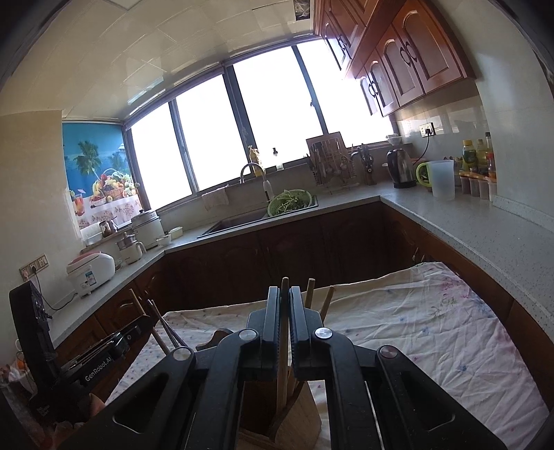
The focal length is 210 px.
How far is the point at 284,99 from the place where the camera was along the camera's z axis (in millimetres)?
1581

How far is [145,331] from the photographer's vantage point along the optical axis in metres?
0.17

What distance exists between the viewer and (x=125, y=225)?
164.2 cm

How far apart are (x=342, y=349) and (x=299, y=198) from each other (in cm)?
134.6

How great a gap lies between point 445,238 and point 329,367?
0.59 m

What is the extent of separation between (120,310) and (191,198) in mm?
1223

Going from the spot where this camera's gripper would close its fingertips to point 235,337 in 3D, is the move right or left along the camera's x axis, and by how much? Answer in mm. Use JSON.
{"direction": "left", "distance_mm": 19}

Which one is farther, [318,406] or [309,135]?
[309,135]

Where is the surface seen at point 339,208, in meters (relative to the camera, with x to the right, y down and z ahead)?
(0.311, -0.153, 1.102)

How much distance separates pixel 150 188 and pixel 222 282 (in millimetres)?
1482

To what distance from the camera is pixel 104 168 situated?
1.46 meters

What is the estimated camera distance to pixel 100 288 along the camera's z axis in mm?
892

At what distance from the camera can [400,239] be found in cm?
88.1

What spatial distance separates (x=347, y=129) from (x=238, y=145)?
967 millimetres

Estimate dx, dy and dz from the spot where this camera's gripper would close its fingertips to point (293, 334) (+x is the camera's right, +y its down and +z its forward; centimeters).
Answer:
(0.4, 0.3, -4.9)

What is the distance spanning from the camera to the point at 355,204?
108.1 centimetres

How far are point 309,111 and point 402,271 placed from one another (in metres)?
1.64

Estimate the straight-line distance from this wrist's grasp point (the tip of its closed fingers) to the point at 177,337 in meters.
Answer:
0.15

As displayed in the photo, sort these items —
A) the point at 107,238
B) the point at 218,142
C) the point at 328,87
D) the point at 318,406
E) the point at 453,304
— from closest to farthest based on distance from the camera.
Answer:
the point at 318,406, the point at 453,304, the point at 107,238, the point at 328,87, the point at 218,142

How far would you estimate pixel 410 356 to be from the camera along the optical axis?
24.9 centimetres

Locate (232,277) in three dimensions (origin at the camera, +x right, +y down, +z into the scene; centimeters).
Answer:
(-31.4, 25.4, 132.2)

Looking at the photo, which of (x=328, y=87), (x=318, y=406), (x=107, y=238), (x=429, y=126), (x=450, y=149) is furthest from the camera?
(x=328, y=87)

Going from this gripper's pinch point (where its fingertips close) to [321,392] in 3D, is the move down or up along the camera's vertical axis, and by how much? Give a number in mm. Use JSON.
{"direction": "down", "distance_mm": 191}

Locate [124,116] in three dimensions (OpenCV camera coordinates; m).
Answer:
(-1.802, -1.387, 1.649)

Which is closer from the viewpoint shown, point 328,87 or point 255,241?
point 255,241

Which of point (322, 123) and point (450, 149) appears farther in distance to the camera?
point (322, 123)

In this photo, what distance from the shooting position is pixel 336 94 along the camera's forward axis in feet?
4.93
